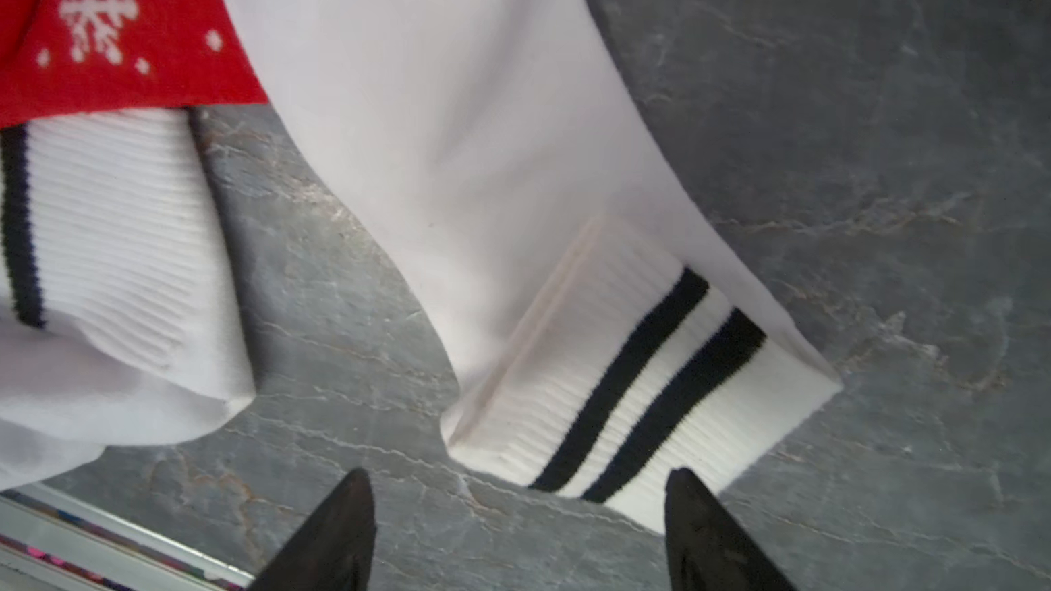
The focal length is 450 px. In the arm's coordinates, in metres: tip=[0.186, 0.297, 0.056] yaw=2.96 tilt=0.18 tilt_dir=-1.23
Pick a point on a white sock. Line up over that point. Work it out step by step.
White sock: at (47, 227)
Going straight down, the gripper lands at: (528, 406)
Error right in the image ≈ -0.135 m
Error up in the image ≈ 0.042 m
Image right, in the arm's axes = (cos(yaw), sin(yaw)) = (cos(2.96), sin(2.96)) = (-0.984, 0.181)
Image up, in the arm's axes = (-sin(yaw), cos(yaw)) = (-0.181, -0.984)
Move = error right × image right + error up × image up = -0.135 × (-0.984, 0.181) + 0.042 × (-0.181, -0.984) = (0.125, -0.066) m
Goal = tip + move = (0.186, 0.297) + (0.125, -0.066) = (0.311, 0.231) m
Distance to move = √(0.125² + (-0.066)²) = 0.141 m
Already lined up (within 0.02 m)? 0.141 ≥ 0.02, so no
